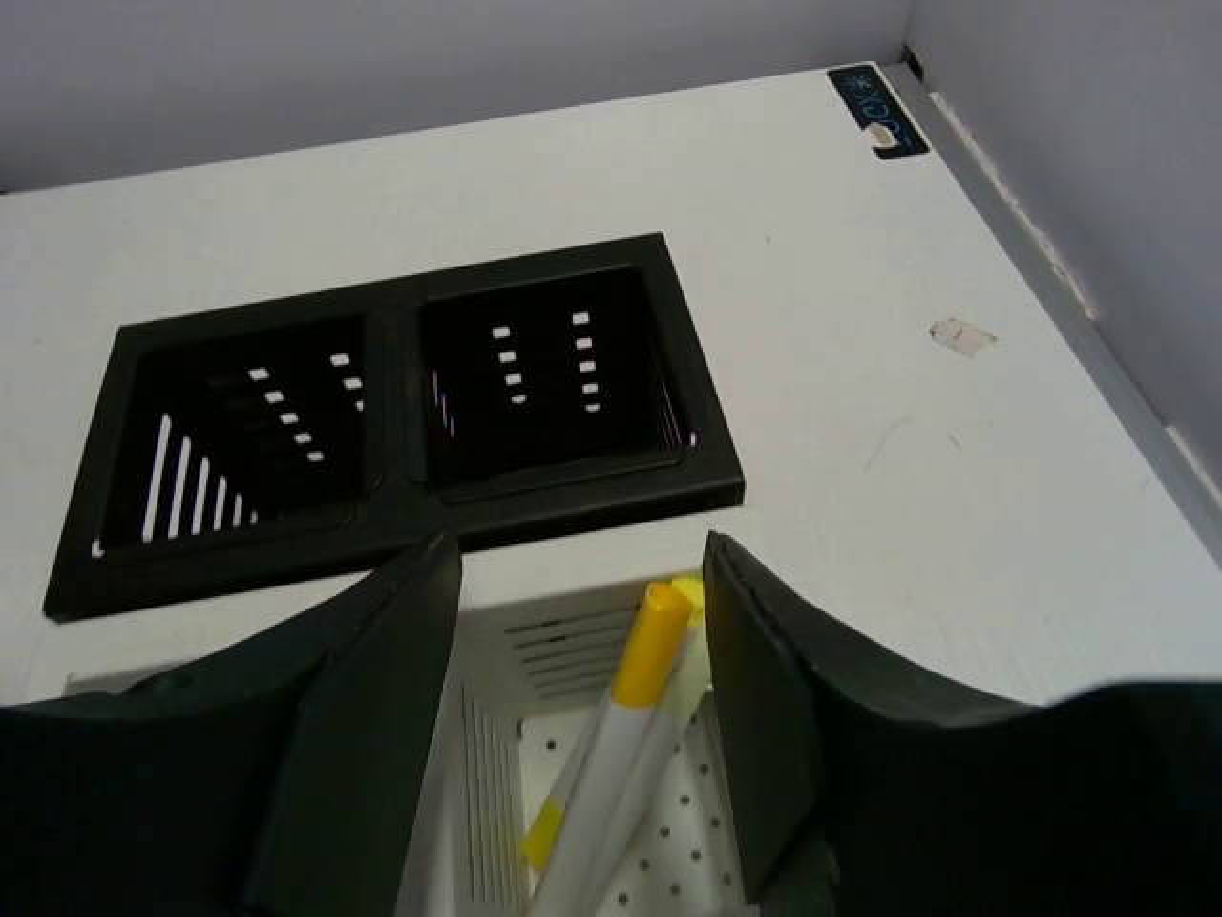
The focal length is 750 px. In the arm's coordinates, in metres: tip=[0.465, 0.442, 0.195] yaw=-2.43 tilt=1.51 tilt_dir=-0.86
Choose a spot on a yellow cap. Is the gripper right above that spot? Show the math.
Yellow cap: at (659, 629)
Going straight down, the gripper lands at: (613, 771)
Gap right in the image ≈ 0.016 m
Gap up in the image ≈ 0.000 m
Image right, in the arm's axes = (cos(yaw), sin(yaw)) = (cos(-2.43), sin(-2.43)) = (-0.757, -0.653)
Image up, in the arm's axes = (-sin(yaw), cos(yaw)) = (0.653, -0.757)
Move = gap right × image right + gap up × image up = 0.016 × (-0.757, -0.653) + 0.000 × (0.653, -0.757) = (-0.012, -0.010) m
New position = tip + move = (0.465, 0.442) + (-0.012, -0.010) = (0.453, 0.432) m
Length of the move = √((-0.012)² + (-0.010)²) = 0.016 m
Lined up (within 0.02 m)? 0.016 < 0.02, so yes
